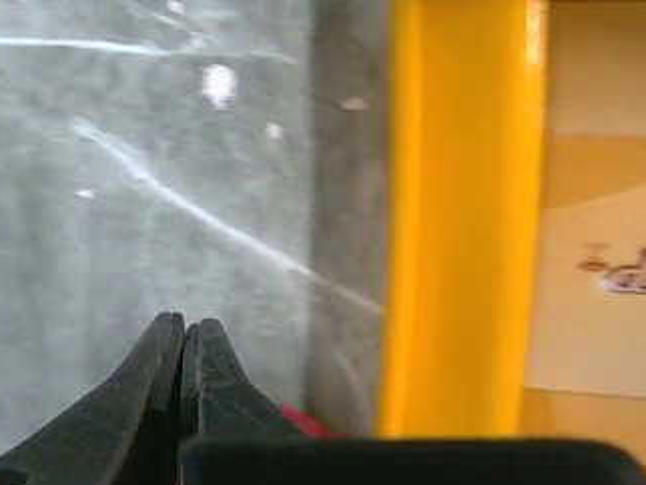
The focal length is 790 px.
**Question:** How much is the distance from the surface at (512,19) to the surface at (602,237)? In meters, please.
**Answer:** 0.061m or so.

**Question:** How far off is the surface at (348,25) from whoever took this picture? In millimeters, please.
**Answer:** It's about 167mm away.

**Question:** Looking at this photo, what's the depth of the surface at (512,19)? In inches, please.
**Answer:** It's 4.9in away.

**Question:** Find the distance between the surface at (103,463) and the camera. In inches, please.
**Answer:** 3.1in, roughly.

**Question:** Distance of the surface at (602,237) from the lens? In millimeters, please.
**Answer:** Roughly 168mm.

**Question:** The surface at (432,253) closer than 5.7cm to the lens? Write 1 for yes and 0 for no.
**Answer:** 0

